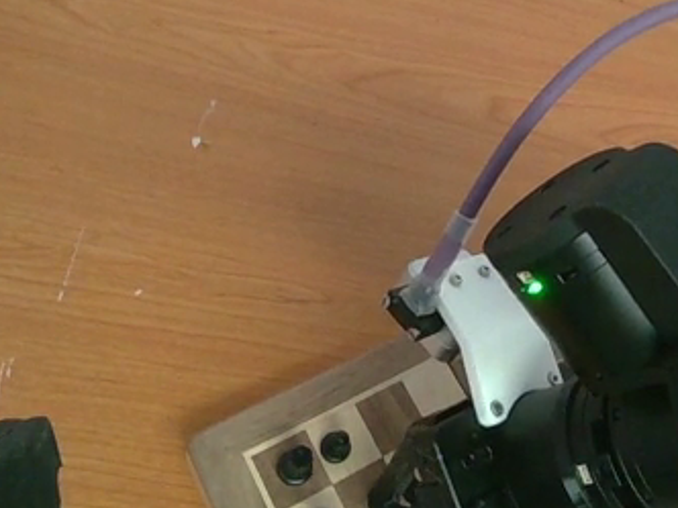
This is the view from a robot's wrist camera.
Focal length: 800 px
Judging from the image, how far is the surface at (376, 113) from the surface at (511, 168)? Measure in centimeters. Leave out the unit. 10.2
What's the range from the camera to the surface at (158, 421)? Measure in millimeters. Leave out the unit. 434
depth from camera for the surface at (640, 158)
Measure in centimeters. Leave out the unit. 22.6
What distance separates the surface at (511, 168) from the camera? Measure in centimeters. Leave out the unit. 55.2
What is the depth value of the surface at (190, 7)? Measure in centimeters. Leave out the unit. 56.2
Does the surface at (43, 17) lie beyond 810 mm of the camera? No.
